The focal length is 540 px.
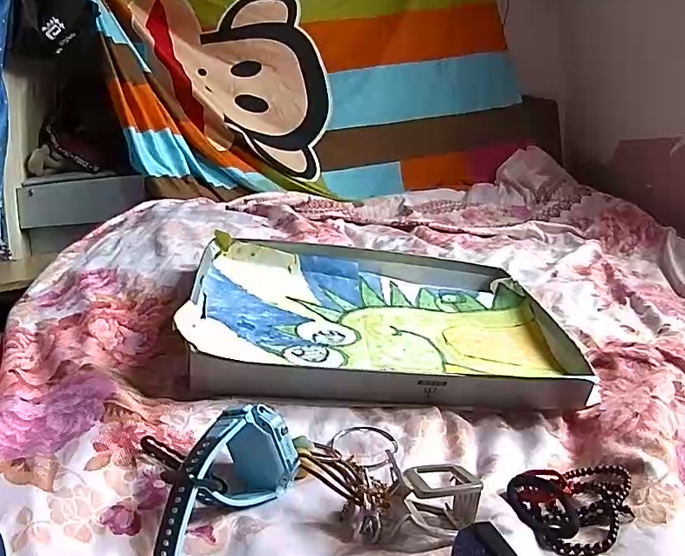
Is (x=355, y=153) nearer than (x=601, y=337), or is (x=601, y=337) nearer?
(x=601, y=337)

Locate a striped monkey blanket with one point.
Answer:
(291, 29)

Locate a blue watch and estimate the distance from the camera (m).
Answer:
(238,469), 0.296 m

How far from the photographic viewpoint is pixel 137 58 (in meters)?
1.406

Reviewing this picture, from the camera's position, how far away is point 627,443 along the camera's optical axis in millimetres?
353

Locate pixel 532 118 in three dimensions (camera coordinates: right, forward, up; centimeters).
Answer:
(76.2, 196.5, 64.2)

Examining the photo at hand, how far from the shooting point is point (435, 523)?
251mm

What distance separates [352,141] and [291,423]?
1.556 metres

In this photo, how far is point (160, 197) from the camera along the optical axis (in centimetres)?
131.3

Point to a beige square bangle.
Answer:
(421, 495)

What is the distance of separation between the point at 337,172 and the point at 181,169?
58.1cm

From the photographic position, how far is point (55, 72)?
1391 millimetres

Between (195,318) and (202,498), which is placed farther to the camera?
(195,318)

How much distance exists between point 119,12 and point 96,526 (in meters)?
1.622

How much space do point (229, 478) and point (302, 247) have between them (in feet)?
1.125

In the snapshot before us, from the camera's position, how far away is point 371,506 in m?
0.280

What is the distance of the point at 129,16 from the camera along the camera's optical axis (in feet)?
4.751

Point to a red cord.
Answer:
[574,508]

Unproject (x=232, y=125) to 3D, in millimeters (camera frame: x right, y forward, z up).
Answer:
(-324, 1622, 485)

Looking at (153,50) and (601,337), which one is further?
(153,50)

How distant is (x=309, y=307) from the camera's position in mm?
530

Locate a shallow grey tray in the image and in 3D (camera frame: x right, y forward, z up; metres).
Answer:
(378,388), at (0.027, 0.390, -0.080)
